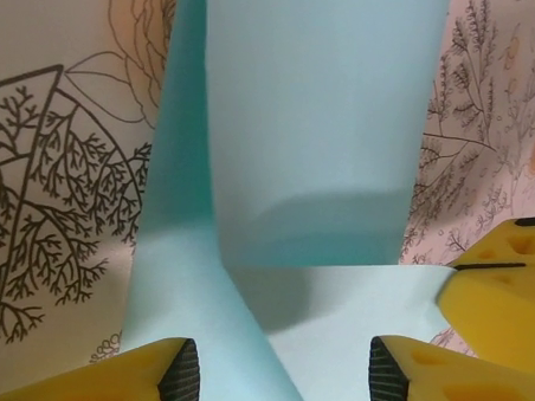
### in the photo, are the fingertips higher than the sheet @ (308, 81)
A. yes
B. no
B.

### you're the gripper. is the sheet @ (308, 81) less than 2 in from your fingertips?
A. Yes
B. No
B.

